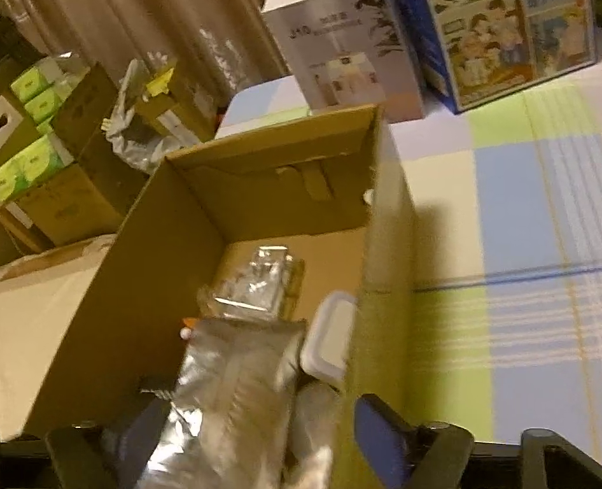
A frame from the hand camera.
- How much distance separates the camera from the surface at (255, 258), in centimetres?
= 43.8
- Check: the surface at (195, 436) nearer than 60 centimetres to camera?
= Yep
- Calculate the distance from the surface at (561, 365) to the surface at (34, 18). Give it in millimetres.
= 2023
